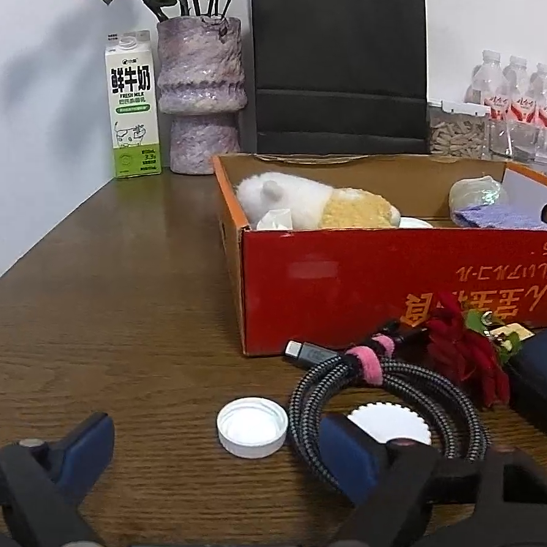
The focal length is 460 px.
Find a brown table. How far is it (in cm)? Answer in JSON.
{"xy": [99, 325], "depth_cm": 28.9}
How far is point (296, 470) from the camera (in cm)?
17.8
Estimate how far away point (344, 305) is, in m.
0.231
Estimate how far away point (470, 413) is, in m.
0.182
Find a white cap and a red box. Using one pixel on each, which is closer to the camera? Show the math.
White cap: pixel (252, 426), depth: about 19.3 cm
Red box: pixel (405, 282), depth: about 22.6 cm
Comparison: 19.3 < 22.6
Closer to the camera: white cap
